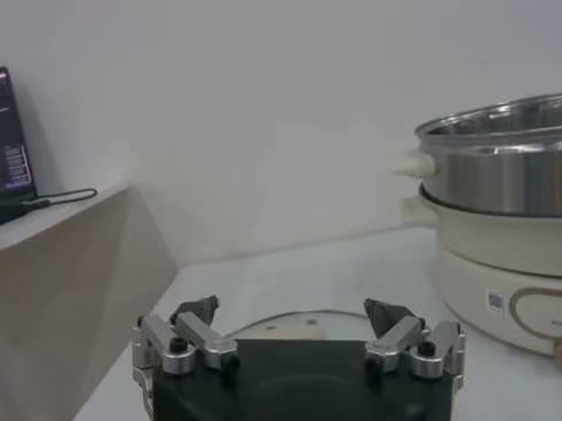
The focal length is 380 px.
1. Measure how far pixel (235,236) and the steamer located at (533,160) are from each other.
approximately 56.1cm
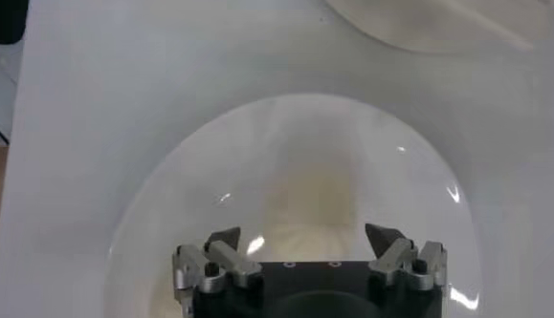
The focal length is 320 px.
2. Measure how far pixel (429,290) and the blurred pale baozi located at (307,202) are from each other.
approximately 13.0cm
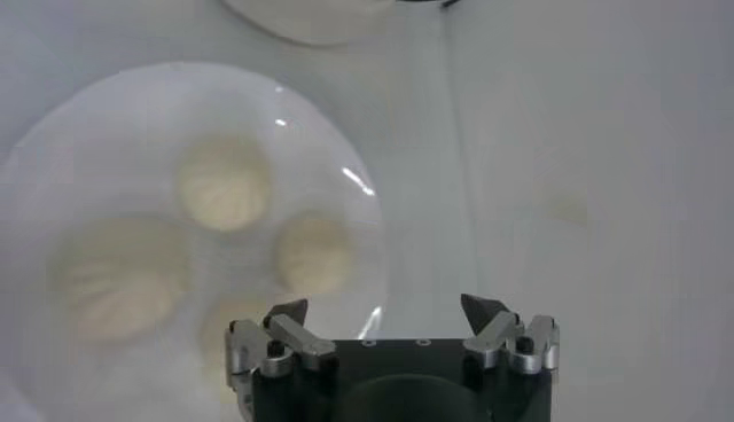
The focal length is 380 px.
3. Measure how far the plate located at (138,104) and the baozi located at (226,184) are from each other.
approximately 8.7cm
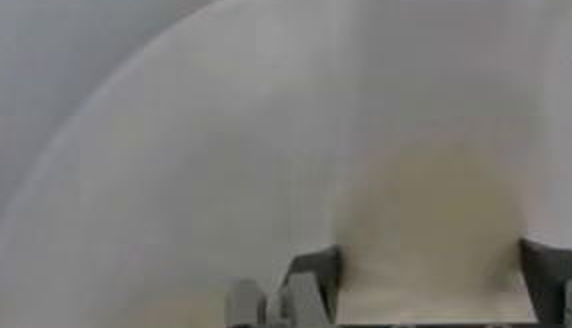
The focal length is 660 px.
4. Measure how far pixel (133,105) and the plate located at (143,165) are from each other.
approximately 2.1cm
